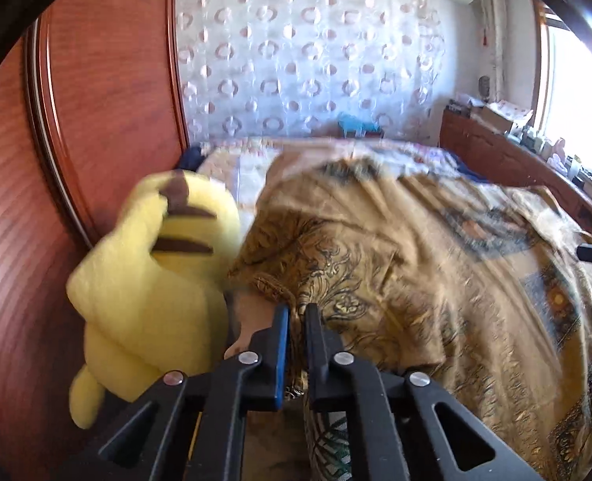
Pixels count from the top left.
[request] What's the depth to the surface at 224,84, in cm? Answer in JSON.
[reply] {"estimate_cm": 152.8}
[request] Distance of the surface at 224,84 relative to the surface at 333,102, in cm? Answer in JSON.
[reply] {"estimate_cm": 86.1}
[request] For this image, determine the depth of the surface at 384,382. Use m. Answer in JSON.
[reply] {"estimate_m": 0.069}
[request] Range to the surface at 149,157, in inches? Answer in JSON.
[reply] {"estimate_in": 25.8}
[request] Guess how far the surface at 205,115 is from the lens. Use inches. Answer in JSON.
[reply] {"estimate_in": 65.4}
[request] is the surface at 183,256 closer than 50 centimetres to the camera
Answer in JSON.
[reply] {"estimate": true}
